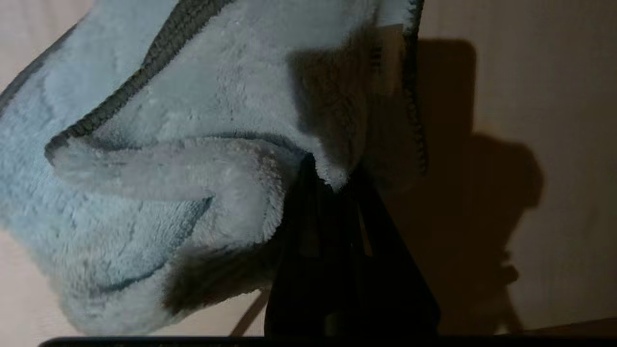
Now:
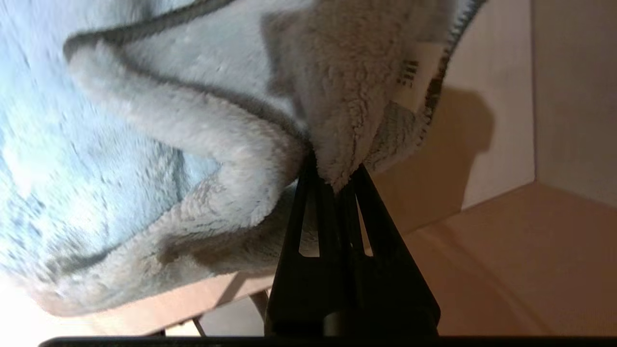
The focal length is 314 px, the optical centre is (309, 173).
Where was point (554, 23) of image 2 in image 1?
out of view
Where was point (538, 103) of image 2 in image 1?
out of view
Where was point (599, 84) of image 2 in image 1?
out of view
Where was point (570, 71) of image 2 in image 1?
out of view
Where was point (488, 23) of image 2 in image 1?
out of view
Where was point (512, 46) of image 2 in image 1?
out of view
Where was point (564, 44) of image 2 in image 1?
out of view
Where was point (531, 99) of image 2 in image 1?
out of view
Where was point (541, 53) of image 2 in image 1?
out of view
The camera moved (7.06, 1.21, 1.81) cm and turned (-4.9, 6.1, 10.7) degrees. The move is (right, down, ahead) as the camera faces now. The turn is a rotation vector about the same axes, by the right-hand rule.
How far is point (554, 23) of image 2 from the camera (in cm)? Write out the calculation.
Match in image 1: out of view, so can't triangulate
Depth ≈ 14.7 cm
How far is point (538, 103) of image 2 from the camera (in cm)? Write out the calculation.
Match in image 1: out of view, so can't triangulate
Depth ≈ 17.2 cm
